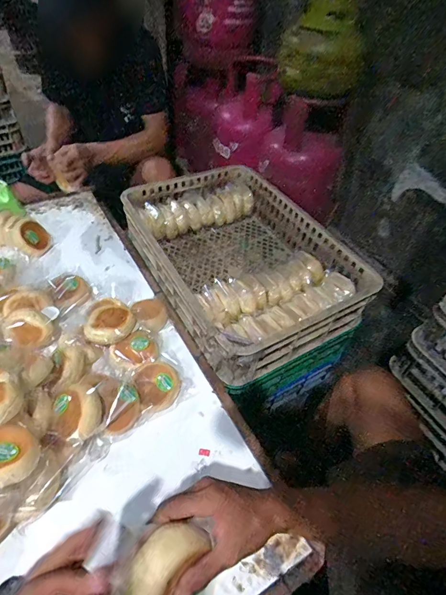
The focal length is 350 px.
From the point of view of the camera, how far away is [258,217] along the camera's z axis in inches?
41.02

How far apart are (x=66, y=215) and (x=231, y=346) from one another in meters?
0.753

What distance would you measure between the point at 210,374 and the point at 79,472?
0.293 meters

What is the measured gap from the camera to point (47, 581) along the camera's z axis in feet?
0.873

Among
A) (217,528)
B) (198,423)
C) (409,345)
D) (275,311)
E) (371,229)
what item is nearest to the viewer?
(217,528)

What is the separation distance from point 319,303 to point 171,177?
0.593m

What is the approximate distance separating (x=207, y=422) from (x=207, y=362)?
4.97 inches

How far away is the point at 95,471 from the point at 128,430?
83mm

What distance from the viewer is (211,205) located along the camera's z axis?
1027 millimetres

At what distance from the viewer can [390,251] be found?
4.034 ft

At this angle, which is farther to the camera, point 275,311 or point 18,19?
point 18,19

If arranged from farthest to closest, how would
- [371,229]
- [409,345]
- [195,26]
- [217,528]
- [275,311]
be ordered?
1. [371,229]
2. [195,26]
3. [409,345]
4. [275,311]
5. [217,528]

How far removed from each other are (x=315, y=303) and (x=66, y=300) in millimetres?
567

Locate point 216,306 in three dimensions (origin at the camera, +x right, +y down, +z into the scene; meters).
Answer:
(-0.014, 0.020, 0.767)

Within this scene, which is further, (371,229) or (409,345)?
(371,229)

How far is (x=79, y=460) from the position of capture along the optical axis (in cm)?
60.9

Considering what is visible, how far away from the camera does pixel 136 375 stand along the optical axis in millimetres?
674

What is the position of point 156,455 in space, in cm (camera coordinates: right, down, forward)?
(-12.3, 29.0, 64.7)

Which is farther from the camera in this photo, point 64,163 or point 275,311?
point 64,163

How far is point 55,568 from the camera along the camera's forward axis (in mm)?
275

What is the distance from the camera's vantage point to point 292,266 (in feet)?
2.804

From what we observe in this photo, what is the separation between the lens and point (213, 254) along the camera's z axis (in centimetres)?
98.2

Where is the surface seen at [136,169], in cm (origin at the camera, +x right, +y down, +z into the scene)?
(-25.7, -37.9, 104.7)
